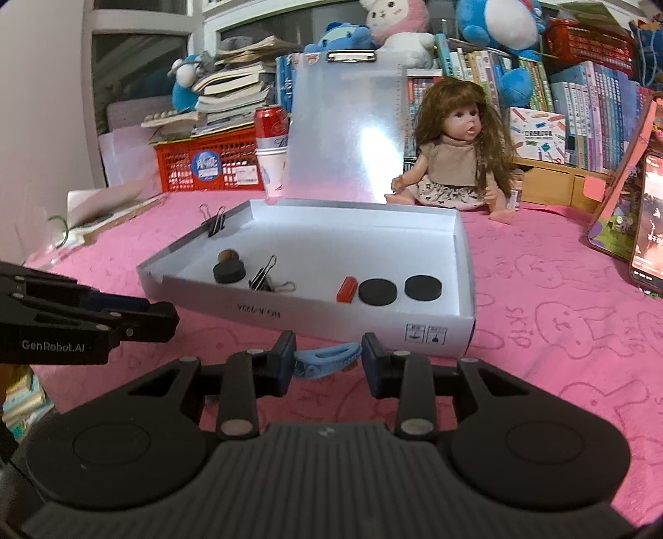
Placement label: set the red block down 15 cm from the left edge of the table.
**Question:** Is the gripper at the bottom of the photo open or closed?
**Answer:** It is open.

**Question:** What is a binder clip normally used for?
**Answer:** Holding sheets of paper together

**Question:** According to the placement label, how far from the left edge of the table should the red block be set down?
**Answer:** 15 cm

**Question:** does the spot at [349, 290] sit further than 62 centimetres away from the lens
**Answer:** no

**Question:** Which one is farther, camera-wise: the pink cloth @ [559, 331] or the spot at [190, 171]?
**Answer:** the spot at [190, 171]

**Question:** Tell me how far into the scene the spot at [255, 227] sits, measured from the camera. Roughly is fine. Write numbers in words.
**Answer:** forty-three centimetres

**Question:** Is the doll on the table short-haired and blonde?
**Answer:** No, the doll has long brown hair.

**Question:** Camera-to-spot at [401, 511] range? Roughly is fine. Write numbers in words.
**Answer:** three centimetres

